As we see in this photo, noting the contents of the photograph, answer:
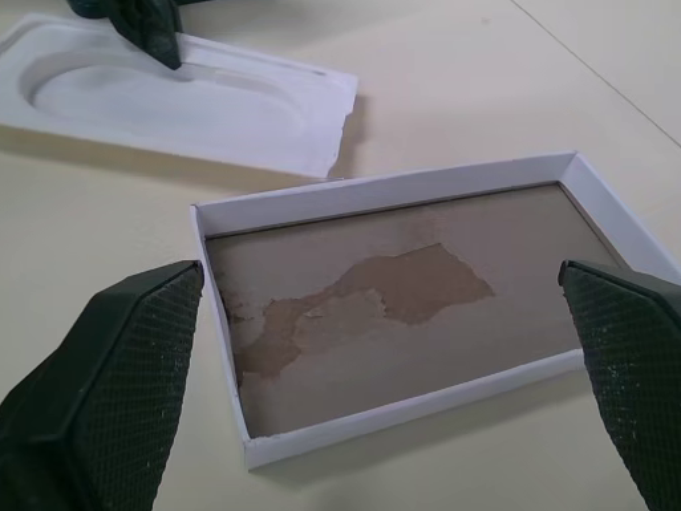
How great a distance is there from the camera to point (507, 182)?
245 mm

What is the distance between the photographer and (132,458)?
0.069m

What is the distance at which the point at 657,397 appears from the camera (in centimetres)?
7.2

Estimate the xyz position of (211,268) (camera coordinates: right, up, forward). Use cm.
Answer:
(-4.9, -0.5, 19.8)

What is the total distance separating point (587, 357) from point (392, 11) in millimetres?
321

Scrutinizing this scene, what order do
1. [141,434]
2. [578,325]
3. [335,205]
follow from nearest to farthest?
1. [141,434]
2. [578,325]
3. [335,205]

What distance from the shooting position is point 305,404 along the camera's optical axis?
0.170 meters

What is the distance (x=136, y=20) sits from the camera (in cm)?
24.9

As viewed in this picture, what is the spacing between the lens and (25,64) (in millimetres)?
245

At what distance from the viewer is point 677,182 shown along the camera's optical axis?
0.275 metres

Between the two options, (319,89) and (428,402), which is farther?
(319,89)

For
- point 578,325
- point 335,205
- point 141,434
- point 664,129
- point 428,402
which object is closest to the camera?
point 141,434

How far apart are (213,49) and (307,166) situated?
0.316 ft

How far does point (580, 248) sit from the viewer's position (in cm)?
23.3

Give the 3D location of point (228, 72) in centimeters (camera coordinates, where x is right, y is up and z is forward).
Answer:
(-5.8, 9.6, 27.1)

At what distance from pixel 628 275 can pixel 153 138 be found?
7.92 inches

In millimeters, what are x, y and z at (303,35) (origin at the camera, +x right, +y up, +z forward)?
(-23, 138, 322)

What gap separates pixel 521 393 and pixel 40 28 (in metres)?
0.284

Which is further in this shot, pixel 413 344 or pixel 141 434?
pixel 413 344

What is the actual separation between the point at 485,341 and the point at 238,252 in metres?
0.100

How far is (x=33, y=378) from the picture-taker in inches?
2.40

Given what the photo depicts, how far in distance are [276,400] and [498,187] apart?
0.471 ft
